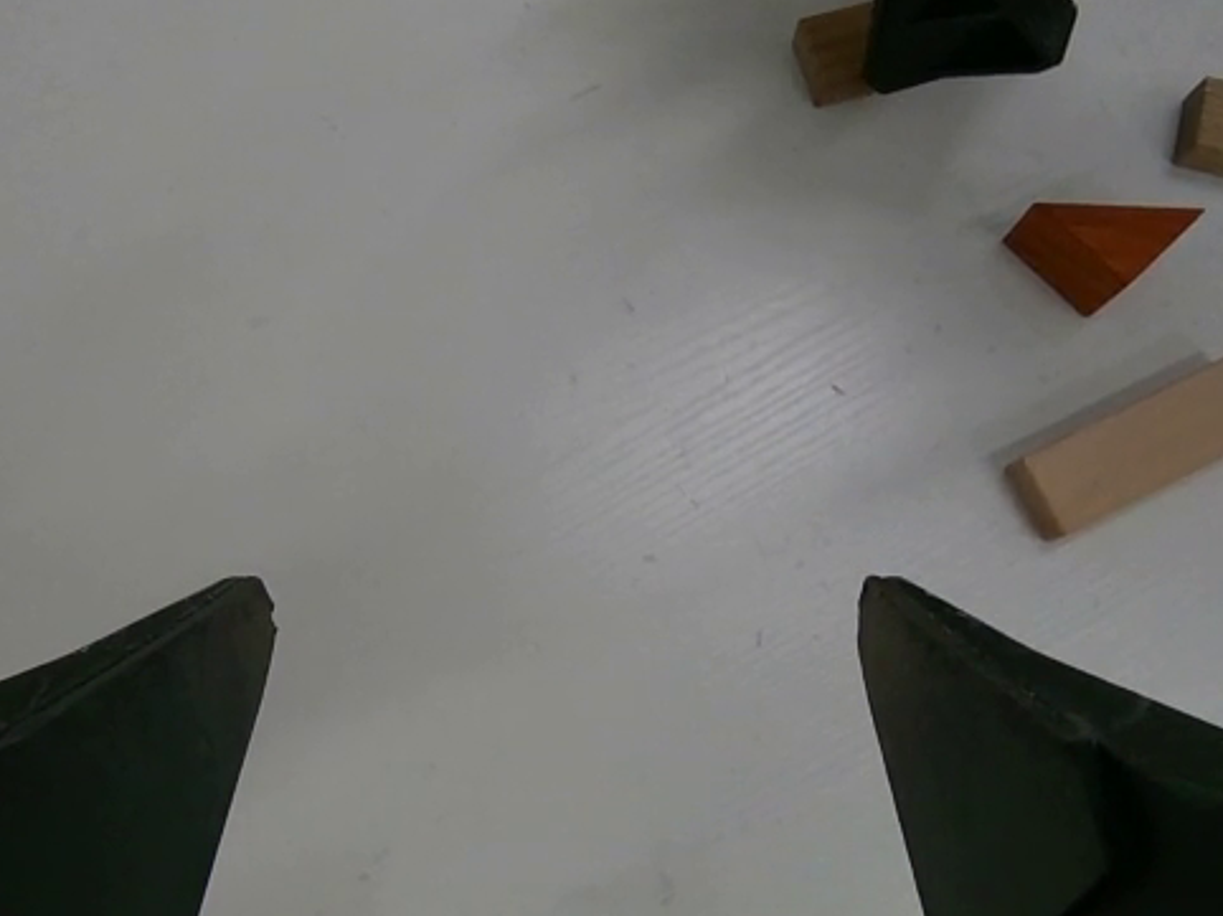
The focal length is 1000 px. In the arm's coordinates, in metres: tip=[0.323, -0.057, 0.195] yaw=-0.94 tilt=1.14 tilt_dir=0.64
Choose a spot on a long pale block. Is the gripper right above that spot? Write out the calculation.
Long pale block: pixel (1132, 452)
Where the gripper would land: (588, 681)
Error right in the image: about 0.183 m
Error up in the image: about 0.073 m
Image right, in the arm's axes = (cos(yaw), sin(yaw)) = (cos(-0.94), sin(-0.94)) = (0.590, -0.808)
Image up, in the arm's axes = (-sin(yaw), cos(yaw)) = (0.808, 0.590)
Move = error right * image right + error up * image up = 0.183 * (0.590, -0.808) + 0.073 * (0.808, 0.590) = (0.167, -0.105) m
New position = tip + move = (0.323, -0.057) + (0.167, -0.105) = (0.490, -0.162) m
Length of the move = sqrt(0.167^2 + (-0.105)^2) = 0.197 m
Lined up (within 0.02 m)? 0.197 >= 0.02, so no
